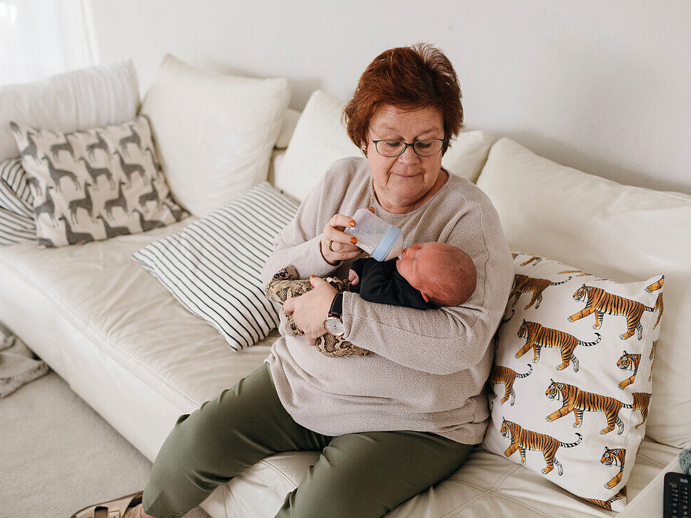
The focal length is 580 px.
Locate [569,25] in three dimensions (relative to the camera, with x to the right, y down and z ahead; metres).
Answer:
(0.61, -0.63, 1.57)

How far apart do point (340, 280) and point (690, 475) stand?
0.76 m

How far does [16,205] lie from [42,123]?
0.37 metres

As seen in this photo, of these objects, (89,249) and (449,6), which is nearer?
(449,6)

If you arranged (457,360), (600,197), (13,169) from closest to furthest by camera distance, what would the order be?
(457,360), (600,197), (13,169)

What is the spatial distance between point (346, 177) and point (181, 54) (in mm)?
1782

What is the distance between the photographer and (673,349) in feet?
4.15

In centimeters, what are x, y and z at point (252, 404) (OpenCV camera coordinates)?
(-22, 34, 135)

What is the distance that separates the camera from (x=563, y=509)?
120 cm

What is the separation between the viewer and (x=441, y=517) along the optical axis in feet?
3.80

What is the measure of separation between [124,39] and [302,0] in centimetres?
137

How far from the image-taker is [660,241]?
1.31 metres

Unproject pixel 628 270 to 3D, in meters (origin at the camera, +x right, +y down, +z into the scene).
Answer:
(0.65, 0.03, 1.34)

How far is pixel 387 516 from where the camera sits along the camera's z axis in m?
1.19

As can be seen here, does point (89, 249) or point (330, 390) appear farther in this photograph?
point (89, 249)

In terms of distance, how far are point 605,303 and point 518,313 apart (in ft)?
0.63

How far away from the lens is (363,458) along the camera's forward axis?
47.1 inches

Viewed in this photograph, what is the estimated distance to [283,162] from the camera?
6.90ft

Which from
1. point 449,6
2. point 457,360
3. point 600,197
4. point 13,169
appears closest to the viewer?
point 457,360

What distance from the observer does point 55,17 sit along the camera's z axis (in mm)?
3106

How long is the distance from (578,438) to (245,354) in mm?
908

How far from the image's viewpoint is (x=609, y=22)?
1.50 m

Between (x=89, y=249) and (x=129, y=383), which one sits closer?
(x=129, y=383)
